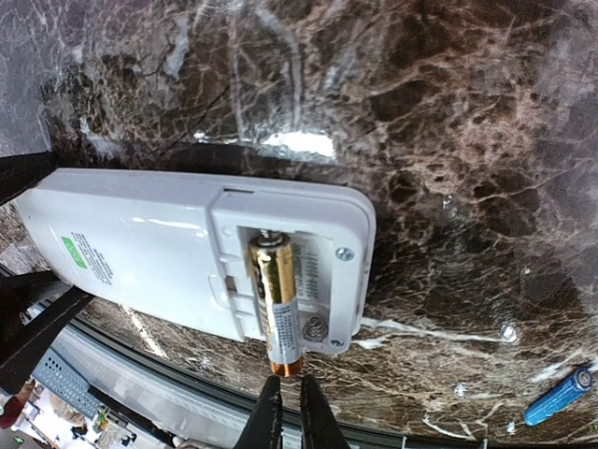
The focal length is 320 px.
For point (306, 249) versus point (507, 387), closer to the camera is point (306, 249).
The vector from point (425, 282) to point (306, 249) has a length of thirty-five millimetres.
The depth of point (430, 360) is one hundred four millimetres.
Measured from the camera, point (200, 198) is seventy-one millimetres away.
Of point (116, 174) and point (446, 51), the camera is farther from point (116, 174).
